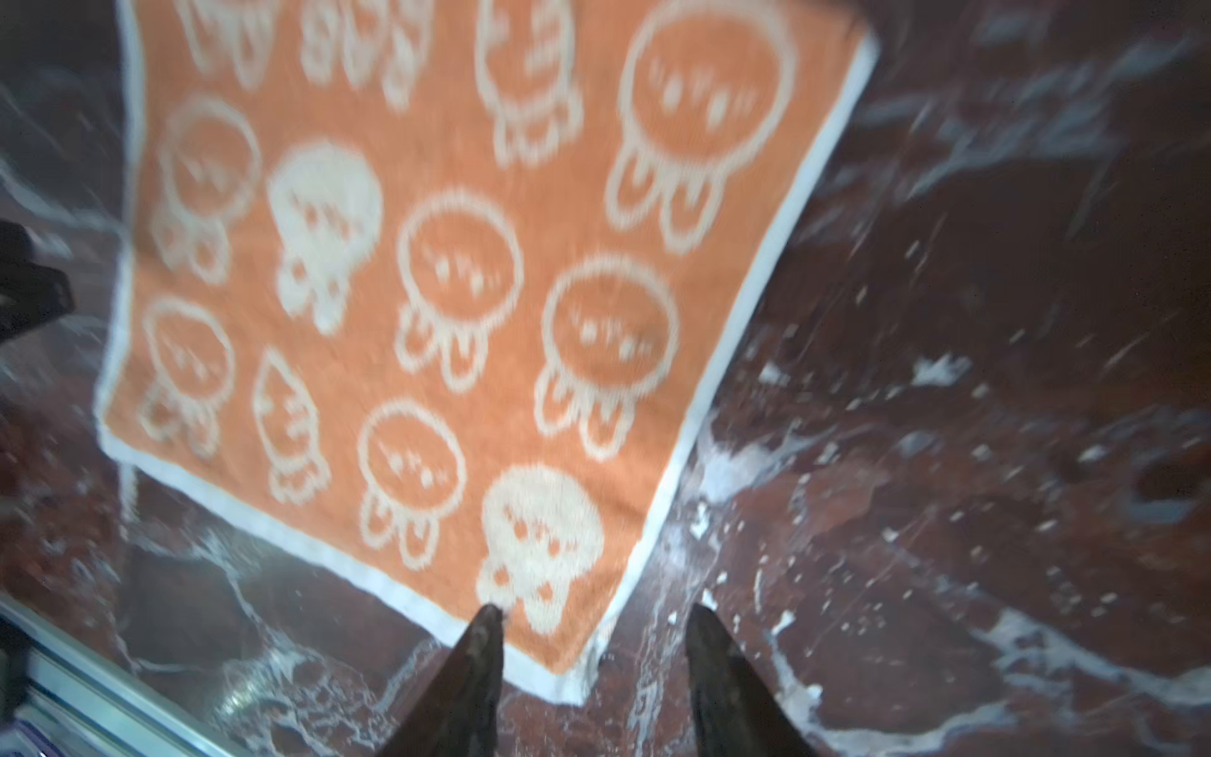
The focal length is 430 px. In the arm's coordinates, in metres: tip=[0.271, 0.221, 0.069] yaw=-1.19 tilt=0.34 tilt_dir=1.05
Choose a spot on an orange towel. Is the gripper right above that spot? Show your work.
Orange towel: pixel (464, 211)
Where the gripper would land: (626, 485)
Error right in the image ≈ -0.061 m
Error up in the image ≈ 0.093 m
Image right, in the arm's axes = (cos(yaw), sin(yaw)) = (cos(-1.19), sin(-1.19)) = (0.372, -0.928)
Image up, in the arm's axes = (-sin(yaw), cos(yaw)) = (0.928, 0.372)
Move = error right · image right + error up · image up = -0.061 · (0.372, -0.928) + 0.093 · (0.928, 0.372) = (0.064, 0.091) m
Target = tip + move = (0.271, 0.221) + (0.064, 0.091) = (0.335, 0.312) m
Length of the move = √(0.064² + 0.091²) = 0.111 m
Lined up (within 0.02 m)? 0.111 ≥ 0.02, so no
